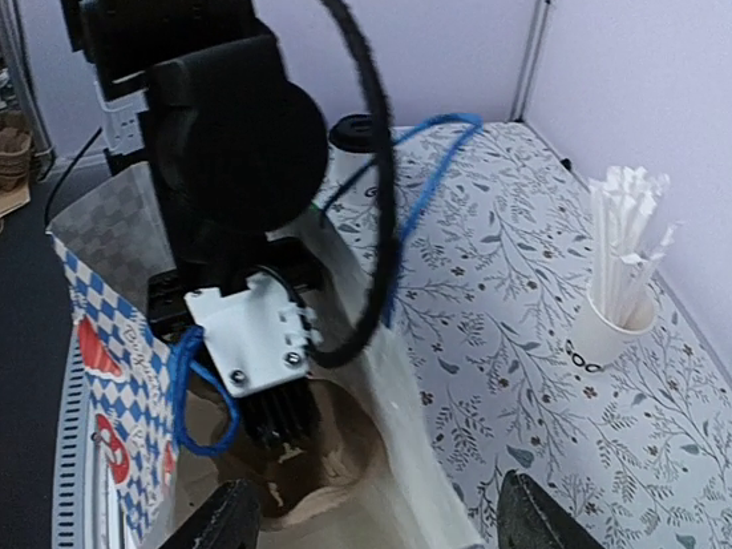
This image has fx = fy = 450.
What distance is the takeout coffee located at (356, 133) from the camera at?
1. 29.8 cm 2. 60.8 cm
2
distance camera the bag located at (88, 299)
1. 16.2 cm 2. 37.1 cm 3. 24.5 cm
3
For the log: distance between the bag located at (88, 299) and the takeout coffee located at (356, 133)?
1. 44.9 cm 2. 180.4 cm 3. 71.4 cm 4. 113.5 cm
1
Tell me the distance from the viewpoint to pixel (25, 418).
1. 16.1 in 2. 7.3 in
1
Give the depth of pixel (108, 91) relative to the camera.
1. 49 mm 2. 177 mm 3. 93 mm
2
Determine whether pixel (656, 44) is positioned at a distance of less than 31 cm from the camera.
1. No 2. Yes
1
